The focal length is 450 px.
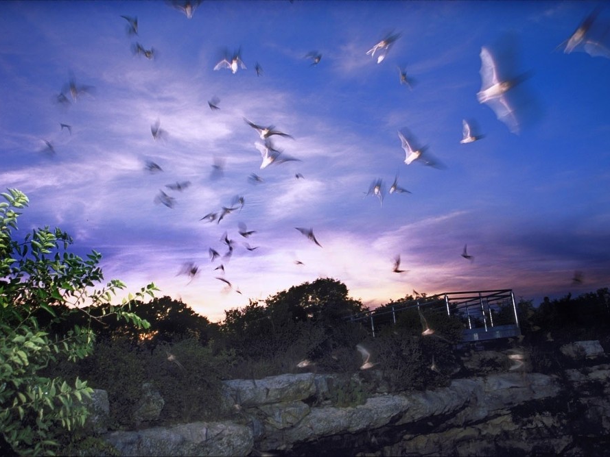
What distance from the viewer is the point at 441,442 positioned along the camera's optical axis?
1044 cm

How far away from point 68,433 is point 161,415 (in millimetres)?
1991

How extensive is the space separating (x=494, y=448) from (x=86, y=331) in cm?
1056

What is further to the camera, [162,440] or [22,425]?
[162,440]

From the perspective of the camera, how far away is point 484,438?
1114 centimetres

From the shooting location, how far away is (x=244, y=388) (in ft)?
27.5

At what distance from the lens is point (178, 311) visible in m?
12.5

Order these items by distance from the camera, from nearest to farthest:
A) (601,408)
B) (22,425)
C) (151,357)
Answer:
(22,425), (151,357), (601,408)

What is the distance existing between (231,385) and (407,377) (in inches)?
164

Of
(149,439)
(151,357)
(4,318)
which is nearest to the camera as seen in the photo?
(4,318)

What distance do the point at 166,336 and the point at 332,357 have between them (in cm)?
404

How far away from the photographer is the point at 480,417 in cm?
1112

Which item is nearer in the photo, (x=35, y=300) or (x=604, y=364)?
(x=35, y=300)

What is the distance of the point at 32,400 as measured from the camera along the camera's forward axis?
387 centimetres

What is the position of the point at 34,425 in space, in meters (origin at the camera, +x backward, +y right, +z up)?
(-5.27, -3.16, -2.31)

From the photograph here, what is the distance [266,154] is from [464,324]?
9.34 meters

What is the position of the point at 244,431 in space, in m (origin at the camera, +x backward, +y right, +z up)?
(-7.38, -0.99, -3.34)

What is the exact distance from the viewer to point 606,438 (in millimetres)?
12174

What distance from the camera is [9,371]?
3.22 m

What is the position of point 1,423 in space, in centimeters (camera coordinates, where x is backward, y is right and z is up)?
(-353, -237, -153)

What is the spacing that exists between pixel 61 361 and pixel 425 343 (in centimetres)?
820

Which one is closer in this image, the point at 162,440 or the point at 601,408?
the point at 162,440

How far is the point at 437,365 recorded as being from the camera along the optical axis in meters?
11.2
